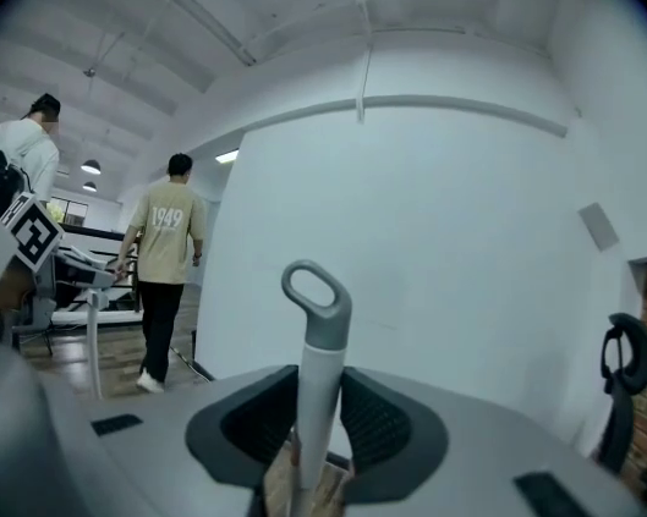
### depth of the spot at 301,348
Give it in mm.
Approximately 886 mm

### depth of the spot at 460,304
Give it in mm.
Approximately 647 mm

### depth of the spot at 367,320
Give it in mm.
Approximately 787 mm

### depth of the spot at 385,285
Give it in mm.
Approximately 782 mm

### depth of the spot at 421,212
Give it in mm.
Approximately 767 mm

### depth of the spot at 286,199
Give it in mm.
Approximately 1066 mm

